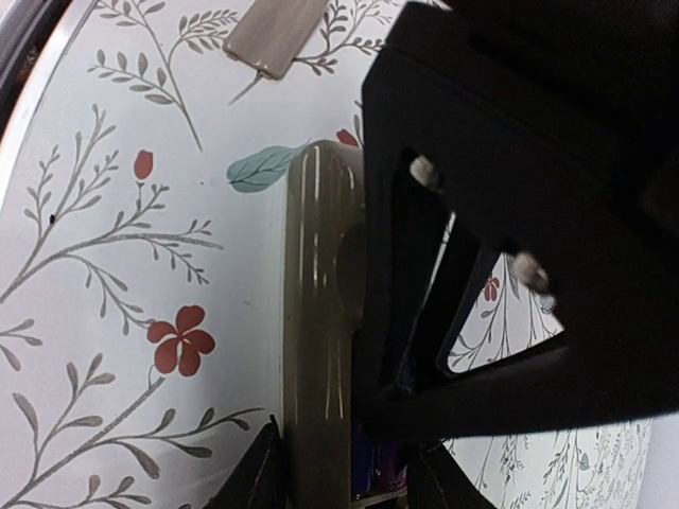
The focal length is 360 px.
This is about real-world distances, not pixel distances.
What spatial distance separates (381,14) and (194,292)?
0.496 ft

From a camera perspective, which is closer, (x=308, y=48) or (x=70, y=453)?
(x=70, y=453)

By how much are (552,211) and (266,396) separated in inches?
3.52

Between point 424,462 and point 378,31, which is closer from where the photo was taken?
point 424,462

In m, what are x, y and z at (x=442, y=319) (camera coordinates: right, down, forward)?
(0.026, 0.017, 0.087)

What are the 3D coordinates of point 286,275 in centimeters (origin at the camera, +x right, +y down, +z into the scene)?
(-1.5, 0.6, 9.7)

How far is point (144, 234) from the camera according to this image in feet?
0.282

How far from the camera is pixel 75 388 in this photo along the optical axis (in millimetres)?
70

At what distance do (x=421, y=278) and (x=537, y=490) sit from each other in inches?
8.03

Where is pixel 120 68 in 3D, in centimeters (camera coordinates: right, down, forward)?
(-6.7, -5.5, 8.5)

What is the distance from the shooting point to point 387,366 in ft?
0.252

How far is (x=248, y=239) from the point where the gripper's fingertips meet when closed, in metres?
0.063

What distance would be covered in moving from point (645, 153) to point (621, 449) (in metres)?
0.438

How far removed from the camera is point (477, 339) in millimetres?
149

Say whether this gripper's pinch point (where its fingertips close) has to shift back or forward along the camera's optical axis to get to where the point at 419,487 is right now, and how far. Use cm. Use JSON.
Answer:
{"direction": "back", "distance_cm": 3.0}

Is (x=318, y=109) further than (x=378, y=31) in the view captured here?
No

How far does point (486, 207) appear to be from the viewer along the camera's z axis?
42 mm

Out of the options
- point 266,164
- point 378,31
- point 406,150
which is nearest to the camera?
point 406,150

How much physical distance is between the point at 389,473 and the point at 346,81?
13.5cm

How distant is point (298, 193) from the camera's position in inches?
3.69

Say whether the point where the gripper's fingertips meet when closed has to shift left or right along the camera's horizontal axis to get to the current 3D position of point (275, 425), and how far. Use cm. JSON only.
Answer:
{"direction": "left", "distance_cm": 1.9}

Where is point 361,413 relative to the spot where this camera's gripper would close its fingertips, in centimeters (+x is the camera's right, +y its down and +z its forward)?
(0.4, -1.2, -0.8)

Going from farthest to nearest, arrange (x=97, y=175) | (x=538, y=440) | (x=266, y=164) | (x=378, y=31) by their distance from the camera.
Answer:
(x=538, y=440), (x=378, y=31), (x=266, y=164), (x=97, y=175)

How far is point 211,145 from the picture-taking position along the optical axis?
0.325ft

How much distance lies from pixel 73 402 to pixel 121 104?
3.24 inches

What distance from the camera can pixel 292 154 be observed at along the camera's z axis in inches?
4.46

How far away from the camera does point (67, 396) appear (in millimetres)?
68
